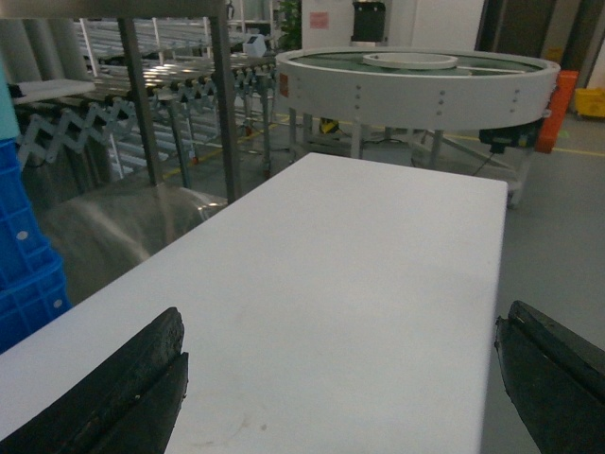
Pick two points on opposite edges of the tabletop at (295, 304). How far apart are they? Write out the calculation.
Actual span ~ 54.7 cm
Endpoints: (80, 304), (495, 304)
Span in pixels = 495 - 80 = 415 px
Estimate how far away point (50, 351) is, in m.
0.428
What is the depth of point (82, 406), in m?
0.071
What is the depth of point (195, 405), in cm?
36.8
